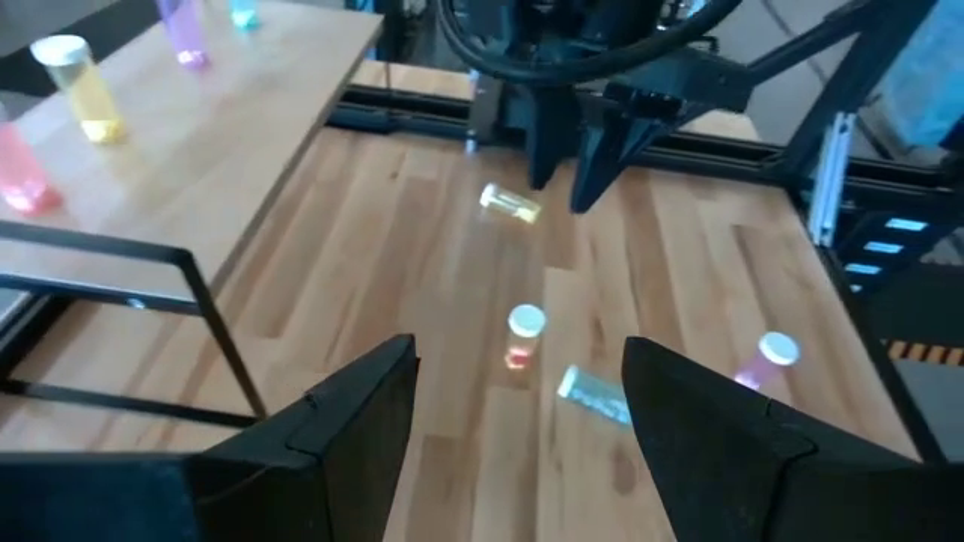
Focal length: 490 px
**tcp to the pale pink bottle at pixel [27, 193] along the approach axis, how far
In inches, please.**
7

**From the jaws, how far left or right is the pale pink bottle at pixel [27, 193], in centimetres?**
27 left

